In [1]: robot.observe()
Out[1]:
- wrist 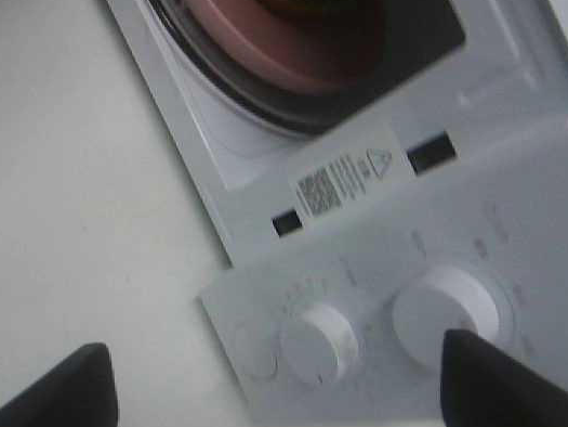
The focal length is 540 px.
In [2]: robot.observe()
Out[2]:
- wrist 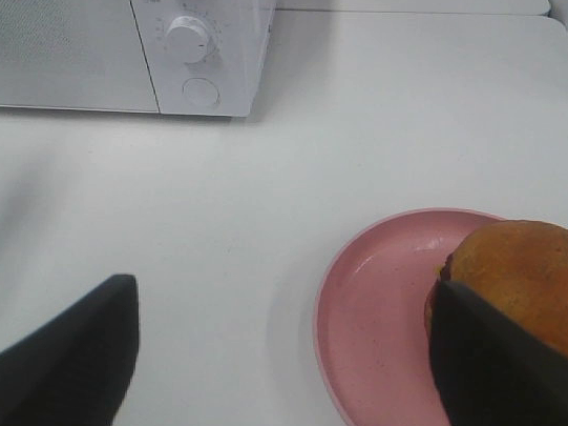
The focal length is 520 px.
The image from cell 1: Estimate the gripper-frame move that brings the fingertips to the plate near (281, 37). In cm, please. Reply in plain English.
1cm right, 6cm up and 30cm forward to reach the plate near (281, 37).
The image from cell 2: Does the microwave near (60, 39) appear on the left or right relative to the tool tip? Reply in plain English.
From what I can see, left.
